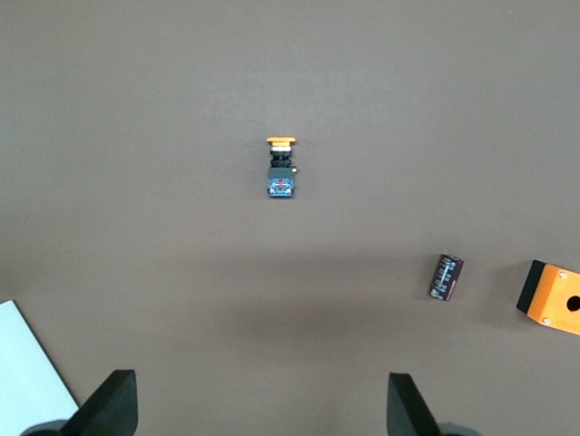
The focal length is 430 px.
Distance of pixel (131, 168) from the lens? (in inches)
roughly 24.0 inches
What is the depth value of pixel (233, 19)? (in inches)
roughly 22.9 inches
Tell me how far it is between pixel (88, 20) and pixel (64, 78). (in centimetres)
roughly 8.5 centimetres
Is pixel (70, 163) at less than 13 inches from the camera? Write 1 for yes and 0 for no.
0
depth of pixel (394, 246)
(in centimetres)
roughly 61.1 centimetres
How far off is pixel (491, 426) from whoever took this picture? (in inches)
roughly 25.2 inches
